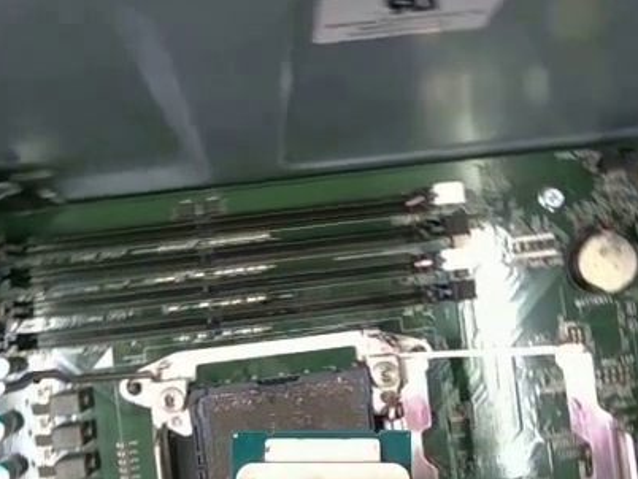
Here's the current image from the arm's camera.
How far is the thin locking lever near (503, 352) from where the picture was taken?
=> 21.2 cm
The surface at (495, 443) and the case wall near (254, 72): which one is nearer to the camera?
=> The case wall near (254, 72)
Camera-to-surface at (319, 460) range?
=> 15.1 cm
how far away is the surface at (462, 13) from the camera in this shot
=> 10.9 cm
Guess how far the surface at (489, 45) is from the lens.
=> 12.4 cm
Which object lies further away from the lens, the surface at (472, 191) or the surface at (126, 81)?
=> The surface at (472, 191)
